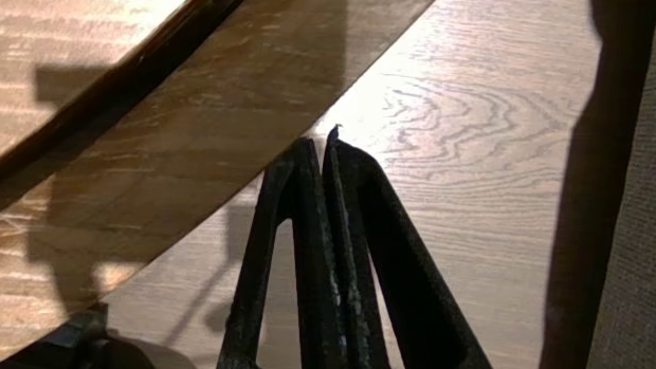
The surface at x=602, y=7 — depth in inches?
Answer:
26.7 in
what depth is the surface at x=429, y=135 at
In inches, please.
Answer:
27.1 in
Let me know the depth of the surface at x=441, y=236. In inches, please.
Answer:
27.3 in
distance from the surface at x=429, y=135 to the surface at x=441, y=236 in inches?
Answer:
3.9 in
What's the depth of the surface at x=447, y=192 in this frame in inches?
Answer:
27.3 in
